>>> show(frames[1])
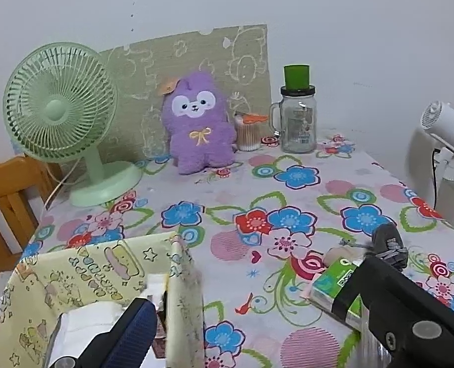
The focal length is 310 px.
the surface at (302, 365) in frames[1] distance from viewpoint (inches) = 9
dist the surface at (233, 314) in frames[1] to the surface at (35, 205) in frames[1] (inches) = 28
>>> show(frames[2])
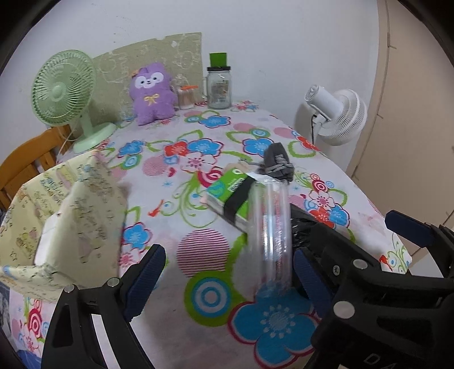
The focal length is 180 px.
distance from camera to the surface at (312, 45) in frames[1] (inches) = 27
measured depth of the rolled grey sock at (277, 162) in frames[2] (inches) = 9
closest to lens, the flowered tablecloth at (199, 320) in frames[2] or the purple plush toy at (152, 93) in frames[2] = flowered tablecloth
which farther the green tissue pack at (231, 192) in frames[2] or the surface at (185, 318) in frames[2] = green tissue pack at (231, 192) in frames[2]
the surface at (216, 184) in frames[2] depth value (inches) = 8
